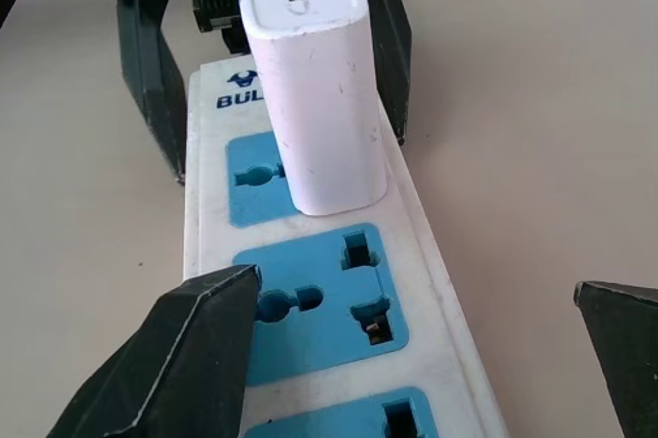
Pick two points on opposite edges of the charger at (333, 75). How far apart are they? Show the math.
True size ≈ 2.3 cm
Edge pixels: (264, 89), (374, 67)
Apparent size = sqrt((374 - 264)^2 + (89 - 67)^2) = 112 px
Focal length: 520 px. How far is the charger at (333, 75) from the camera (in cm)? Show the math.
Depth = focal length * true size / apparent size = 520 * 2.3 / 112 = 10.7 cm
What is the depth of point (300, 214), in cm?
12.7
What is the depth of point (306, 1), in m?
0.102
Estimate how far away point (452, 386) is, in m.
0.098
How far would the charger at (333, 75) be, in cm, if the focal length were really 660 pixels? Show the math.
Depth = focal length * true size / apparent size = 660 * 2.3 / 112 = 13.6 cm
